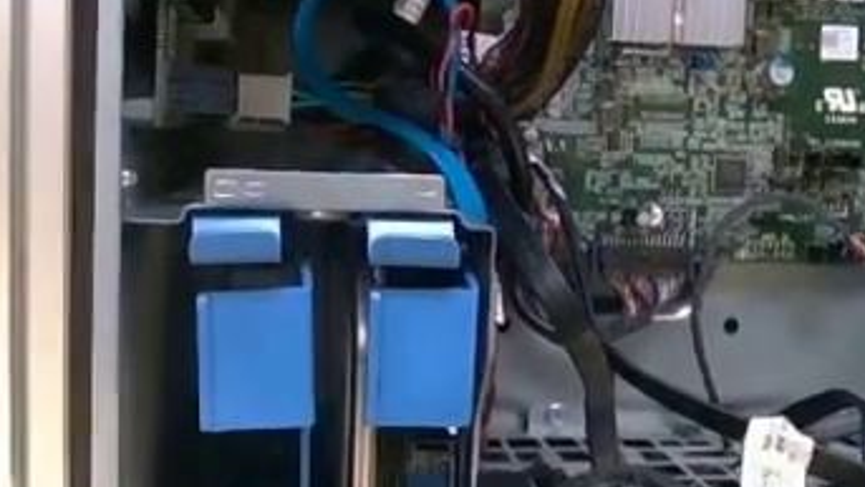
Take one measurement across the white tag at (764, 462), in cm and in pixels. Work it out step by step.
Real span ≈ 1.6 cm
Edge pixels: (741, 460), (806, 468)
Span in the image = √((806 − 741)² + (468 − 460)²) = 65 px
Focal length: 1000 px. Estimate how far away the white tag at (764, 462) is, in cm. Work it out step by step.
Depth = focal length × real span / span in the image = 1000 × 1.6 / 65 = 24.6 cm
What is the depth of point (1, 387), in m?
0.339
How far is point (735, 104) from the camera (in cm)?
32.9
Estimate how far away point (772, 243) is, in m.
0.335
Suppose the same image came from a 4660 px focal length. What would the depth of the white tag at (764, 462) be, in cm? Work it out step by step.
Depth = focal length × real span / span in the image = 4660 × 1.6 / 65 = 114.7 cm
